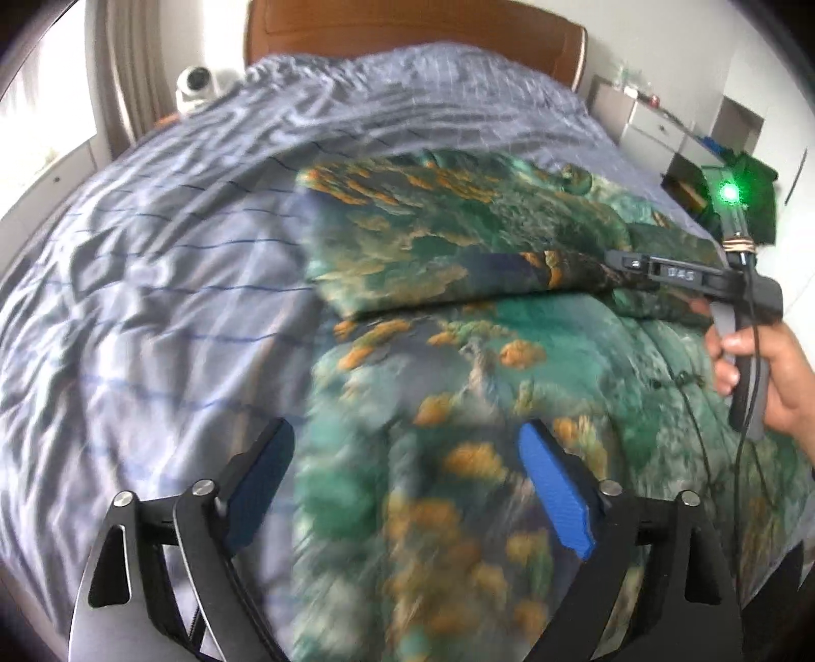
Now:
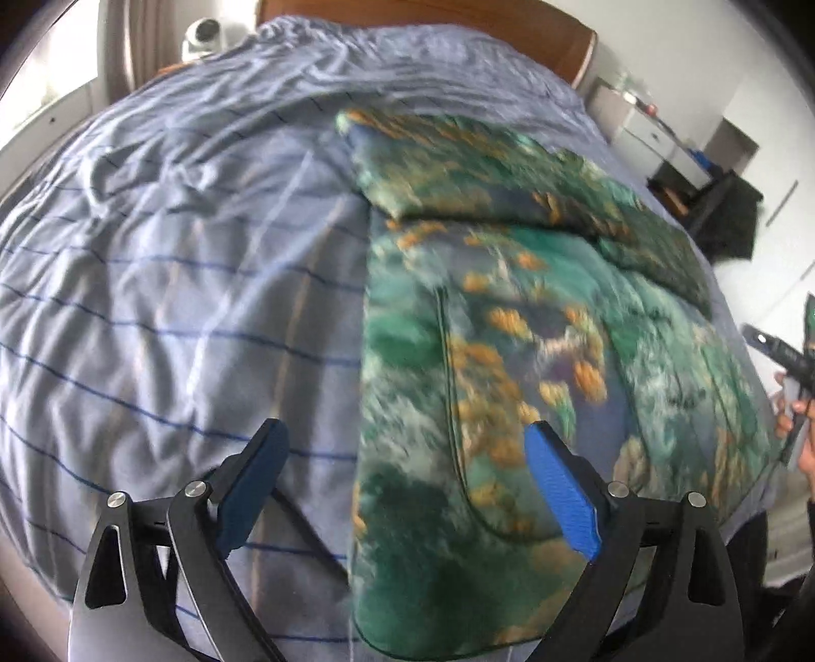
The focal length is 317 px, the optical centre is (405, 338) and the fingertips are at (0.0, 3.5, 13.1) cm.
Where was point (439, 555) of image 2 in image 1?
out of view
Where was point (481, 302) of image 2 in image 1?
[438, 438]
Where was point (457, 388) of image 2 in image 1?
[393, 561]
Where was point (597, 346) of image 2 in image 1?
[598, 464]
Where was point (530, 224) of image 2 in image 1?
[521, 294]
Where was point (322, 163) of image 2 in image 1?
[277, 244]
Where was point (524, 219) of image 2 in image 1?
[513, 291]
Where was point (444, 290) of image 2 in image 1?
[389, 429]
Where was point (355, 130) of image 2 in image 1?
[308, 199]
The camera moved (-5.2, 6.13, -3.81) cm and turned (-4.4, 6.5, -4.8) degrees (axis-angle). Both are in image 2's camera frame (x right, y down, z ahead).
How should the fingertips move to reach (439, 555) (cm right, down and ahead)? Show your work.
Same point in image 1: out of view, so can't triangulate
Depth ≈ 11.2 cm
Right of the camera ≈ 1.5 cm
Down from the camera ≈ 9.3 cm
Offset = (right, down, depth) - fingertips = (1.5, 9.3, 11.2) - (0.0, 3.5, 13.1) = (1.5, 5.8, -1.9) cm
If I closed now, would that point be between the fingertips? no
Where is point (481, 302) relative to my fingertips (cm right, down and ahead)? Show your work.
Same point in image 1: (438, 438)
Lens distortion: small
Corrected for the turn = (438, 438) rotated by (4.4, -6.5, 4.8) degrees = (394, 412)
Parallax in y = 412 - 302 = 110 px
Pixels from centre = 412 - 338 = 74 px
Depth = (focal length · move down - pixels from centre · move ahead) / parallax = (317 · 6.13 - 74 · (-3.81)) / 110 = (1943.21 - (-281.94)) / 110 = 2225.15 / 110 = 20.2 cm
Right of the camera ≈ 5.0 cm
Down from the camera ≈ -2.4 cm
Offset = (right, down, depth) - fingertips = (5.0, -2.4, 20.2) - (0.0, 3.5, 13.1) = (5.0, -5.9, 7.1) cm
If I closed now, would that point be between the fingertips? no
